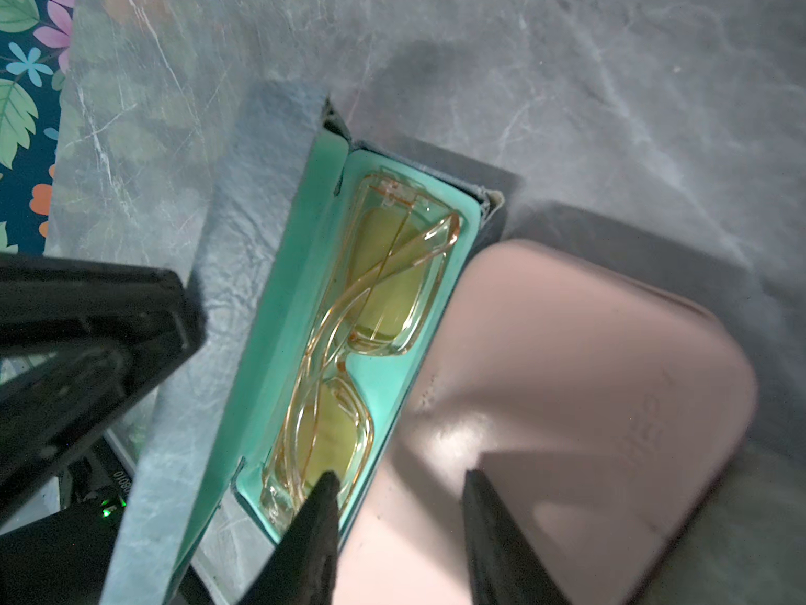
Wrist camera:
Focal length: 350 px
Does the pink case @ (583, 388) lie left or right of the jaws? right
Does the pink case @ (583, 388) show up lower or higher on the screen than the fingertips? higher
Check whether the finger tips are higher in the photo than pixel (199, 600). yes
